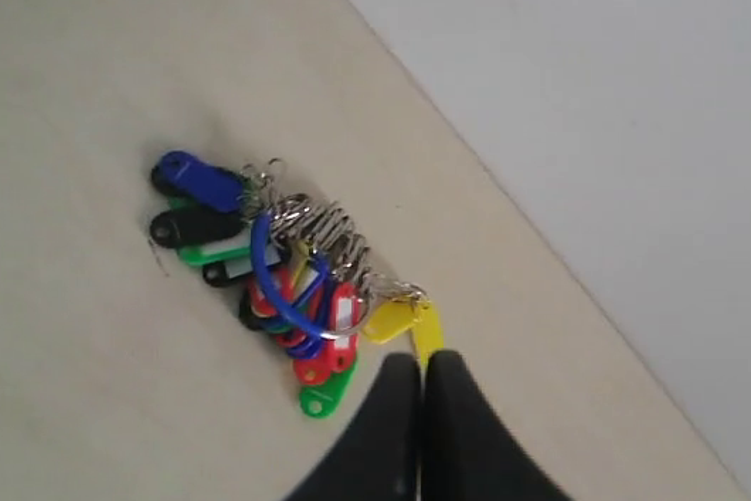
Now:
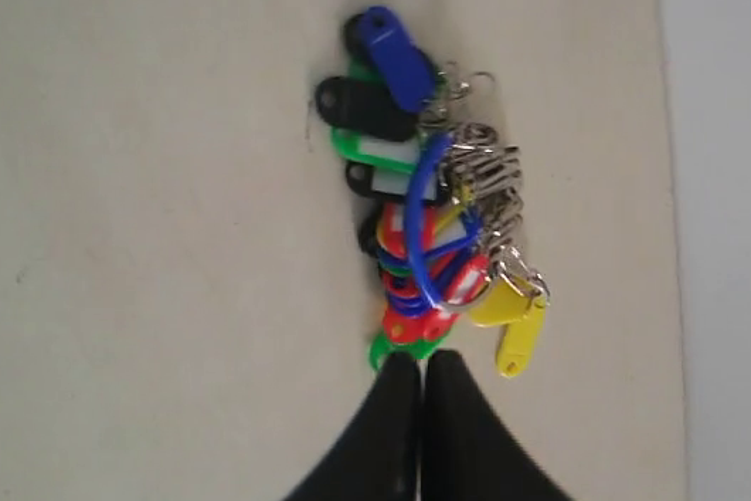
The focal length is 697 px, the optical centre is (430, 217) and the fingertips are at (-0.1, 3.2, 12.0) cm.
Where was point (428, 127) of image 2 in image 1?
[253, 216]
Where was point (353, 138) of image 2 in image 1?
[195, 249]
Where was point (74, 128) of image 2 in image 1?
out of view
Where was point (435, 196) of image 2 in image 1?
[280, 259]
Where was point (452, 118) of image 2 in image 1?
[267, 201]
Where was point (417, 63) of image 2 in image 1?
[220, 176]
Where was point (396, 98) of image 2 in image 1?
[215, 207]
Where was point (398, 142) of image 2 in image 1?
[232, 236]
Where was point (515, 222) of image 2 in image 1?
[365, 254]
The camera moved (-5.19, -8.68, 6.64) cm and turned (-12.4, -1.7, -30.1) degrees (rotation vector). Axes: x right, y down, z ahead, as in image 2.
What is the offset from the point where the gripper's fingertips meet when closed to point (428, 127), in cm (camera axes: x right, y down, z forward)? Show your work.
In image 1: (253, 216)
Lens distortion: small
Corrected for the turn = (253, 216) rotated by (12.4, 1.7, 30.1) degrees = (333, -17)
Parallax in y = -17 − 127 = -144 px
Pixels from centre = -17 − 217 = -234 px
Depth = (focal length × move down − pixels from centre × move ahead) ÷ parallax = (697 × (-8.68) − (-234) × 6.64) ÷ (-144) = (-6049.96 − (-1553.76)) ÷ (-144) = -4496.2 ÷ (-144) = 31.2 cm
Right of the camera = (x − centre x) × depth ÷ focal length = (428 − 430) × 31.2 ÷ 697 = -0.1 cm
Down from the camera = (y − centre y) × depth ÷ focal length = (127 − 217) × 31.2 ÷ 697 = -4.0 cm
From the fingertips = (right, down, depth) − fingertips = (-0.1, -4.0, 31.2) − (-0.1, 3.2, 12.0) = (0.0, -7.2, 19.2) cm
Between the fingers? no
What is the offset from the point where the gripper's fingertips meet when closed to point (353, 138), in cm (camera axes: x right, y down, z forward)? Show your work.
In image 1: (195, 249)
Lens distortion: small
Corrected for the turn = (195, 249) rotated by (12.4, 1.7, 30.1) degrees = (265, -17)
Parallax in y = -17 − 138 = -155 px
Pixels from centre = -17 − 217 = -234 px
Depth = (focal length × move down − pixels from centre × move ahead) ÷ parallax = (697 × (-8.68) − (-234) × 6.64) ÷ (-155) = (-6049.96 − (-1553.76)) ÷ (-155) = -4496.2 ÷ (-155) = 29.0 cm
Right of the camera = (x − centre x) × depth ÷ focal length = (353 − 430) × 29.0 ÷ 697 = -3.2 cm
Down from the camera = (y − centre y) × depth ÷ focal length = (138 − 217) × 29.0 ÷ 697 = -3.3 cm
From the fingertips = (right, down, depth) − fingertips = (-3.2, -3.3, 29.0) − (-0.1, 3.2, 12.0) = (-3.1, -6.5, 17.0) cm
Between the fingers? no
